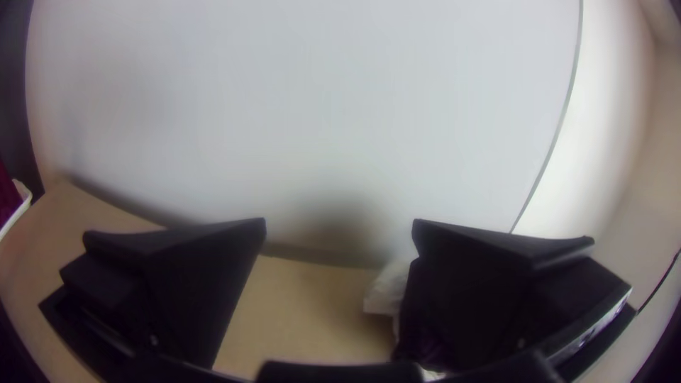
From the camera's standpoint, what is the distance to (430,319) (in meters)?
0.248

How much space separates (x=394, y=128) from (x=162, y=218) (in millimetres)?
697

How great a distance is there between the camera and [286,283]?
16.45 inches

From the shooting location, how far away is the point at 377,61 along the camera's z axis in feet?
1.413

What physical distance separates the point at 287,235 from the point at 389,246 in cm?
27.1

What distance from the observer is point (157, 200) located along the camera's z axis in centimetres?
55.0

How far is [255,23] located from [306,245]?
536 millimetres

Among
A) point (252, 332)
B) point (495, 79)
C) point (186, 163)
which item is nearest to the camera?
point (252, 332)

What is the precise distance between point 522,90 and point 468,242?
58.0 centimetres

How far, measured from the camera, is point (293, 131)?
0.486 m

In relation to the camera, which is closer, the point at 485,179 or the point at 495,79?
the point at 495,79

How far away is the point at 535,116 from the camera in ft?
1.539

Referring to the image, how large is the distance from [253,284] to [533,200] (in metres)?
0.786

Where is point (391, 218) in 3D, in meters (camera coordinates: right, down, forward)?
(0.125, 0.137, 0.583)

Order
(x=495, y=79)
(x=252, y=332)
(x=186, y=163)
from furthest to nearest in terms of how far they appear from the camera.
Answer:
1. (x=186, y=163)
2. (x=495, y=79)
3. (x=252, y=332)

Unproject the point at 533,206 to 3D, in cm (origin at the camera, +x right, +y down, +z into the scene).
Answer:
(60.7, 14.0, 58.6)

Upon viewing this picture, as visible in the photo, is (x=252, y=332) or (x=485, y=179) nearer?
(x=252, y=332)

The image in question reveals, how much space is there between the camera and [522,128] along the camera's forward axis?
1.587ft

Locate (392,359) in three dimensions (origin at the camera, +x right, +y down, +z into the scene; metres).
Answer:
(0.073, 0.279, 0.254)

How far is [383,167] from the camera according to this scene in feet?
1.724

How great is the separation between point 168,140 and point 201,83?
173 millimetres

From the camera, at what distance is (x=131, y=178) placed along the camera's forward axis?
519 millimetres
